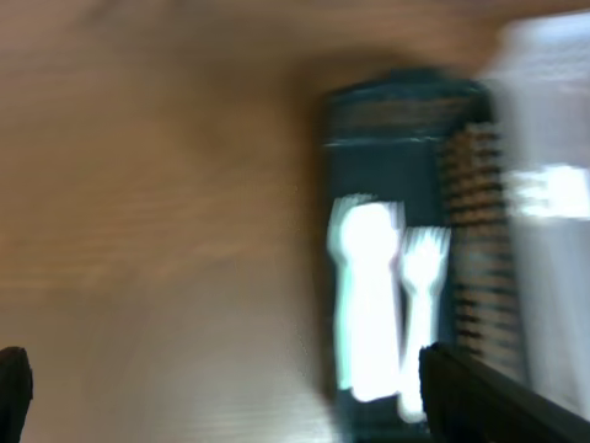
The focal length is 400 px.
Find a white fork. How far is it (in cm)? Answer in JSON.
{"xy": [425, 241], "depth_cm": 34.5}
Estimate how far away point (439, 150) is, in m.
0.355
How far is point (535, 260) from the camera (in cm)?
34.2
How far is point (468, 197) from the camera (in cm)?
33.9
